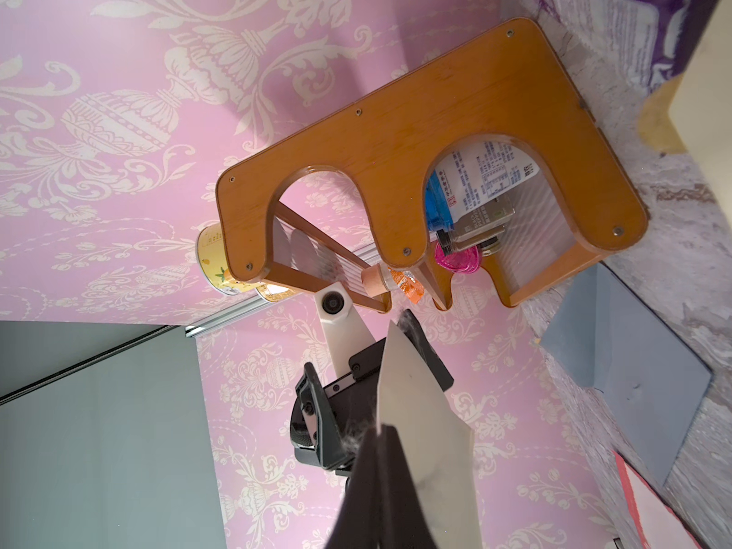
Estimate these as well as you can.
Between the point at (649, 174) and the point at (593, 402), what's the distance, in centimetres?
The distance is about 38.1cm.
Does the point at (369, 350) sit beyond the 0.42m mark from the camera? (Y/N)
N.
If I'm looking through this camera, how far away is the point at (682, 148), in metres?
About 0.098m.
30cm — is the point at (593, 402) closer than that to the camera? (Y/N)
N.
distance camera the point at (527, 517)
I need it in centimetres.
I'd say 67.5cm.
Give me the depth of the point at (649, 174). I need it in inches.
The depth is 7.1in.
